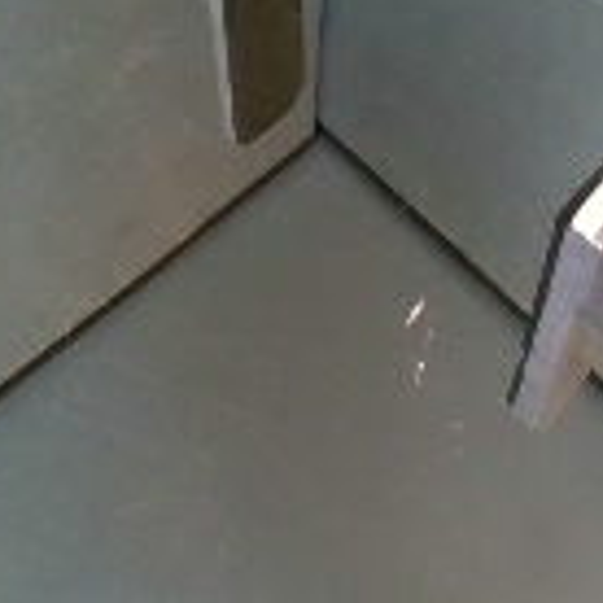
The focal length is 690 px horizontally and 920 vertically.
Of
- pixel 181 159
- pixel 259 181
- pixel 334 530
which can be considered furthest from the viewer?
pixel 259 181

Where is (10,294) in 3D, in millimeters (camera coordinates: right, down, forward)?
(-146, -2, 355)

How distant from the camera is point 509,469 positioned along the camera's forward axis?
321mm

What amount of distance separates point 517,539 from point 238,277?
0.607ft

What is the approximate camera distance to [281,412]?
34.4cm

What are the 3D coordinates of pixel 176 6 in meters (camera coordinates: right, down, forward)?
(-0.069, -0.123, 0.397)

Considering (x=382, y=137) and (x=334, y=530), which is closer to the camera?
(x=334, y=530)

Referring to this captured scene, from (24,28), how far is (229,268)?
5.41 inches

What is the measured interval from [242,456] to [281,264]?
98 millimetres

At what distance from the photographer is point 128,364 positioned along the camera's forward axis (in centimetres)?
36.3

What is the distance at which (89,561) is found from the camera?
308mm

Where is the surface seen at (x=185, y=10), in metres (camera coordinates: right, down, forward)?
(-0.065, -0.122, 0.400)

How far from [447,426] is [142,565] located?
153 mm

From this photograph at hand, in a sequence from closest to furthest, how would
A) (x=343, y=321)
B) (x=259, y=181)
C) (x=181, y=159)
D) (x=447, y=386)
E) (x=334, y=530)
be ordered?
(x=334, y=530)
(x=447, y=386)
(x=343, y=321)
(x=181, y=159)
(x=259, y=181)

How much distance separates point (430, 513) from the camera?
0.311 metres

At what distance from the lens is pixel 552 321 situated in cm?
11.8

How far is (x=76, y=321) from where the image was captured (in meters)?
0.371

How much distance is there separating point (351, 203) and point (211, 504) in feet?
0.554

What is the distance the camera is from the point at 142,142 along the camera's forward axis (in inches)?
15.29

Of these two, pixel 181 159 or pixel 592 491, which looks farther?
pixel 181 159

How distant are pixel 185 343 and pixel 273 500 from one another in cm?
8.7

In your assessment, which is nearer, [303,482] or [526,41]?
[303,482]

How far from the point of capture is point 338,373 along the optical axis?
0.354m
